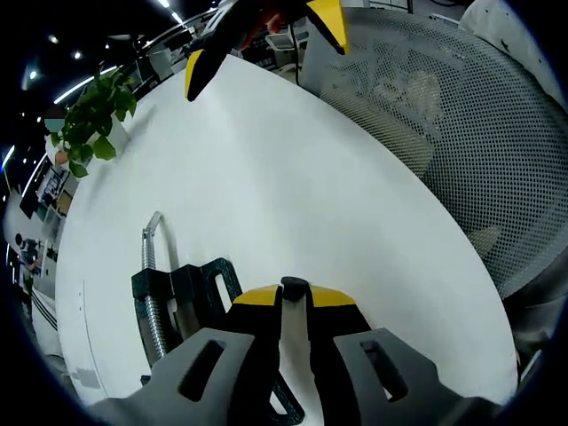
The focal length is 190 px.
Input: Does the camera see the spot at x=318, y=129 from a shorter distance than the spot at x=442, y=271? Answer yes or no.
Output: no
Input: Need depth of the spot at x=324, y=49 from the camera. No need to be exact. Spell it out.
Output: twenty-one centimetres
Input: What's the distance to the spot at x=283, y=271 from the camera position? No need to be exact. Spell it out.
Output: thirteen centimetres
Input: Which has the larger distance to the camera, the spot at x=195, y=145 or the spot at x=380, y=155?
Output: the spot at x=195, y=145
